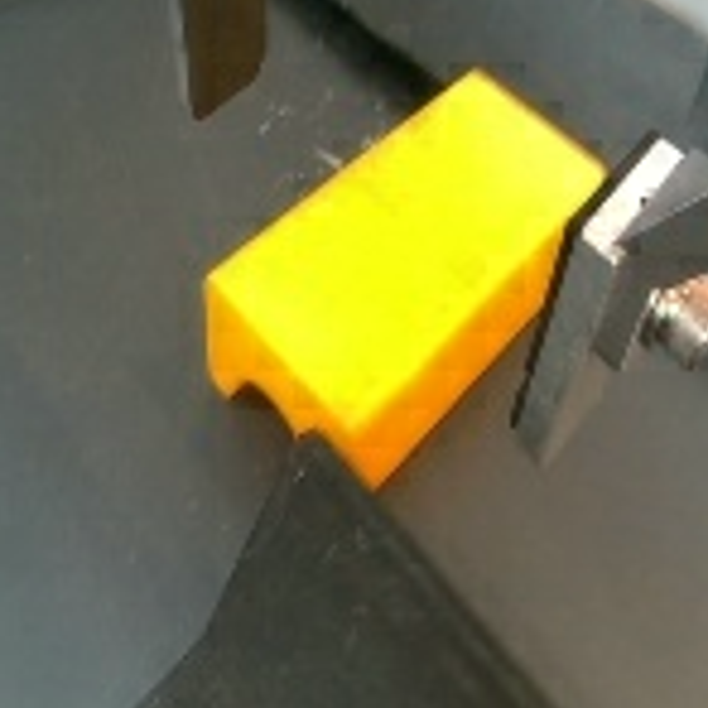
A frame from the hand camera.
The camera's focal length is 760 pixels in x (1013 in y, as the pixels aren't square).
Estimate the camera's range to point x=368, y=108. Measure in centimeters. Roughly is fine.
26 centimeters.

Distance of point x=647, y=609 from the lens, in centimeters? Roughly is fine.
17 centimeters.

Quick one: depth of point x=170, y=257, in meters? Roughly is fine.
0.21 meters.

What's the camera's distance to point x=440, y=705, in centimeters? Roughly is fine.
13 centimeters.

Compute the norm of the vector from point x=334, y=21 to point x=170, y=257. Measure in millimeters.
110 millimeters.

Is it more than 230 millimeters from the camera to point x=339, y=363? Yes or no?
No.

